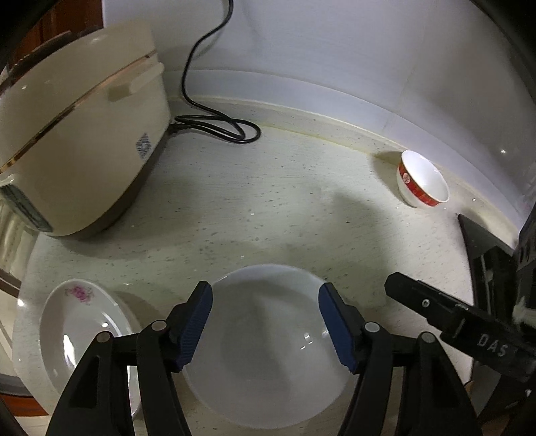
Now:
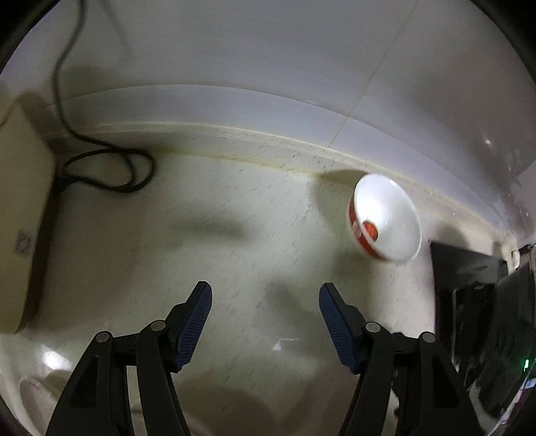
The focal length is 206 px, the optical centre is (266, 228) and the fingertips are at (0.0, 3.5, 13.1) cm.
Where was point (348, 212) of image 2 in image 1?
[398, 171]
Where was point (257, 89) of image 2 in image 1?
[337, 90]
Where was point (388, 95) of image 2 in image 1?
[416, 99]
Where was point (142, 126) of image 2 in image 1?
[252, 103]
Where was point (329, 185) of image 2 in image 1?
[381, 162]
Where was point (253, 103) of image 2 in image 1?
[334, 99]
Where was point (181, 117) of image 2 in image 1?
[284, 102]
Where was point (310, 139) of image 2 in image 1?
[368, 127]
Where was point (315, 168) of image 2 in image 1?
[372, 149]
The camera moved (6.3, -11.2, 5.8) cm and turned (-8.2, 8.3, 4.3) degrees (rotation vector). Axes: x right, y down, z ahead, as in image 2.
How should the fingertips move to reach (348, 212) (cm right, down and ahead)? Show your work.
Same point in image 1: (398, 171)
Lens distortion: too large to triangulate
Estimated depth ≈ 21.2 cm
Right of the camera ≈ 8.9 cm
Down from the camera ≈ -1.8 cm
From the fingertips = (right, down, depth) - fingertips = (8.9, -1.8, 21.2) - (0.0, 3.5, 13.1) = (8.9, -5.3, 8.1) cm
Is that point where the fingertips would close? no
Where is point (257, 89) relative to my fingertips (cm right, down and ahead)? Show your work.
Same point in image 1: (337, 90)
Lens distortion: too large to triangulate
Estimated depth ≈ 15.8 cm
Right of the camera ≈ -0.9 cm
Down from the camera ≈ -12.8 cm
From the fingertips = (right, down, depth) - fingertips = (-0.9, -12.8, 15.8) - (0.0, 3.5, 13.1) = (-0.9, -16.3, 2.7) cm
Is that point where the fingertips would close? no
